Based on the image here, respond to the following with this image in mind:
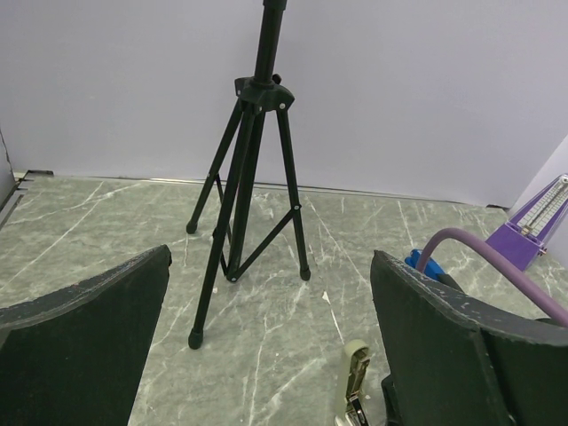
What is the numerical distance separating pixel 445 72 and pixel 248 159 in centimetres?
51.1

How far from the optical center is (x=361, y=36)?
24.52 inches

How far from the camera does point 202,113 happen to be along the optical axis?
659 mm

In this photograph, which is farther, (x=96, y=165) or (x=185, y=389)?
(x=96, y=165)

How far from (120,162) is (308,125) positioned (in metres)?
0.389

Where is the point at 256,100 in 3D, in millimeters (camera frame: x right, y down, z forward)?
(-26, -116, 351)

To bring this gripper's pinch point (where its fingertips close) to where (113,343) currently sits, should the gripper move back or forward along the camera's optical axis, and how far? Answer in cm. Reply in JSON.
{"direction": "back", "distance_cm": 4.9}

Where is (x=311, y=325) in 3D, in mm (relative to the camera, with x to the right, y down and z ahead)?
(42, 163, 516)

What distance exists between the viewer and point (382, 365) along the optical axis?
1.597ft

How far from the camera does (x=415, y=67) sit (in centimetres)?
67.3

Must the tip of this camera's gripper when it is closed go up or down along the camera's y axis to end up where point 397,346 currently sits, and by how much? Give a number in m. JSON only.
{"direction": "down", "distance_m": 0.026}

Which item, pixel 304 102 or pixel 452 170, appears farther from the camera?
pixel 452 170

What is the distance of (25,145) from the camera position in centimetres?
64.2

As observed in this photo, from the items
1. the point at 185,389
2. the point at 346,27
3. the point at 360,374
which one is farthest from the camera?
the point at 346,27

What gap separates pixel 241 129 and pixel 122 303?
288mm

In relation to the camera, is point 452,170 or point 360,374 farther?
point 452,170

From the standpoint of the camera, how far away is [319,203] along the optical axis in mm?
773

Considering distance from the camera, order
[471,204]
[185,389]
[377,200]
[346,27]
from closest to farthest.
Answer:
[185,389] → [346,27] → [377,200] → [471,204]

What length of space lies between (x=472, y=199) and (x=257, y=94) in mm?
791

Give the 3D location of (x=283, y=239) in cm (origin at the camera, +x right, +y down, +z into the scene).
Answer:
(0.1, 4.5, 65.3)

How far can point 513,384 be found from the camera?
58mm

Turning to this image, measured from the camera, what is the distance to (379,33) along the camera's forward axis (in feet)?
2.043

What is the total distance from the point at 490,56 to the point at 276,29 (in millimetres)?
559

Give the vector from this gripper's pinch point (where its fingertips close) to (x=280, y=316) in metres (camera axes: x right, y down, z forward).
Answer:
(0.003, 0.133, 0.367)

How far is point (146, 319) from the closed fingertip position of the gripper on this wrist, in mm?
53

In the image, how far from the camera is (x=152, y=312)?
130 mm

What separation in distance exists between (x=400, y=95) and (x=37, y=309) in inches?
29.34
